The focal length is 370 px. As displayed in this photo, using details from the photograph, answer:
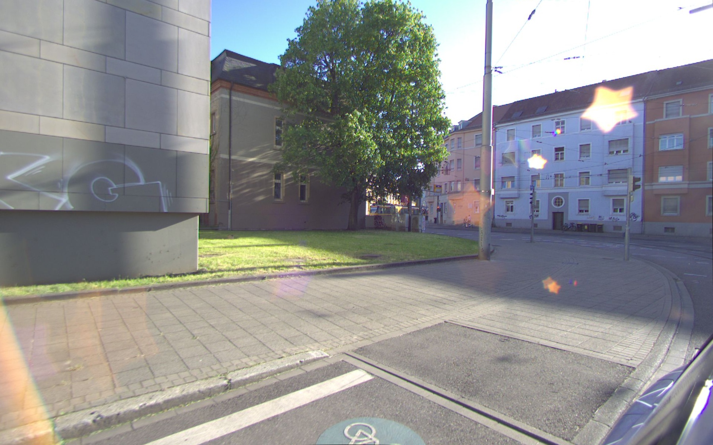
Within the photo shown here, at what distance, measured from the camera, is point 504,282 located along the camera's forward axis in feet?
28.2

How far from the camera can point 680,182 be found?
3891 cm

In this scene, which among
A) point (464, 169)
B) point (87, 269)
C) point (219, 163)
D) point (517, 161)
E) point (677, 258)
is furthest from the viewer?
point (464, 169)

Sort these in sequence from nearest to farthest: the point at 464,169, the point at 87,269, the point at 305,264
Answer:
the point at 87,269, the point at 305,264, the point at 464,169

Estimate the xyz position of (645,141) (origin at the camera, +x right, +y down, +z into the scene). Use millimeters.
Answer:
(33238, -8333, 41734)

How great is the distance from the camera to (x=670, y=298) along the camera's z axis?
697cm

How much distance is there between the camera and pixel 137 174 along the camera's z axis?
753 centimetres

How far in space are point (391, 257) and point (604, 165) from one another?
44.7 meters

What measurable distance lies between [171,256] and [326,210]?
2283 centimetres

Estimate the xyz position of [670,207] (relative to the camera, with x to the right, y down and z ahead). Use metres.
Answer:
(34.77, -1.11, 40.15)

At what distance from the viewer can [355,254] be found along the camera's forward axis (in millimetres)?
12286

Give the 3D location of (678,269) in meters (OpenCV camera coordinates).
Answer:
(9.87, 1.48, 11.14)

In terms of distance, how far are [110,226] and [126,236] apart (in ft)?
1.07

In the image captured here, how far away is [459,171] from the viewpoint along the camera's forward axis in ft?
196

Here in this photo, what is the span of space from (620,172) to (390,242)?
131 feet

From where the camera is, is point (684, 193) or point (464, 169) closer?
point (684, 193)

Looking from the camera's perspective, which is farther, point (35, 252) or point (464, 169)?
point (464, 169)

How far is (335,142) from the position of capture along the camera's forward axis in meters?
23.7

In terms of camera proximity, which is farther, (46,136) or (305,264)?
(305,264)

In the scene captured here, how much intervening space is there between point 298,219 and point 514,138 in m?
37.7

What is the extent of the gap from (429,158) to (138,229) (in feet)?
60.4

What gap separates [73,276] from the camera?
7050 millimetres

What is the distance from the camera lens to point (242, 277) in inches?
301
